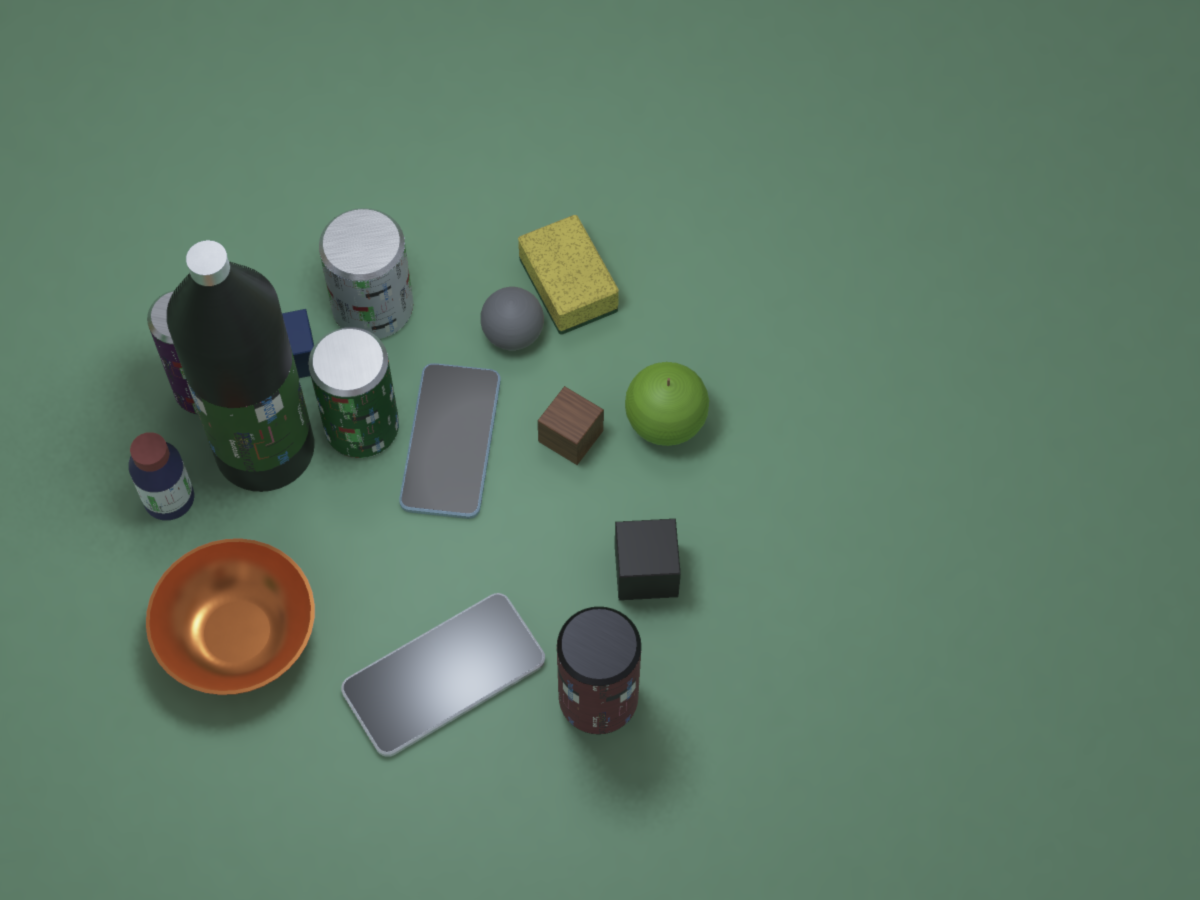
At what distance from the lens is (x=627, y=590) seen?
5.726 feet

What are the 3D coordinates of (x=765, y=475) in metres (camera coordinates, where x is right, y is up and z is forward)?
(0.144, -0.022, 1.819)

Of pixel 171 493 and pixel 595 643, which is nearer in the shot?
pixel 595 643

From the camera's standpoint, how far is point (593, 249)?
1.878 meters

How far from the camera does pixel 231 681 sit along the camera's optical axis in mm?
1718

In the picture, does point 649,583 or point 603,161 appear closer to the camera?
point 649,583

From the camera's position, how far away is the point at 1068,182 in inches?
77.12

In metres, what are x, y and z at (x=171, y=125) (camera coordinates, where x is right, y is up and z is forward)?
(-0.408, 0.309, 1.983)

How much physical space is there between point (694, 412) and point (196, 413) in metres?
0.440

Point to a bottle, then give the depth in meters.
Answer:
[160, 477], 1.734 meters

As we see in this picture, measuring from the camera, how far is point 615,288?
1.860 metres

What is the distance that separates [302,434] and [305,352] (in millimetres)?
87

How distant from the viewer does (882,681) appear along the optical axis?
1.733 m

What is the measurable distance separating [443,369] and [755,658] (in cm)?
38.2

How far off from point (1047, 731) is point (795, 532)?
269mm

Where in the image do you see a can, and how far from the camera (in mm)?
(598, 669), 1607 mm

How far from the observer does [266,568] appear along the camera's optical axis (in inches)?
69.08

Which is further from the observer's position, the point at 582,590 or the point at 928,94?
the point at 928,94

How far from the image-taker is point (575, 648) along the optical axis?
161.5 centimetres
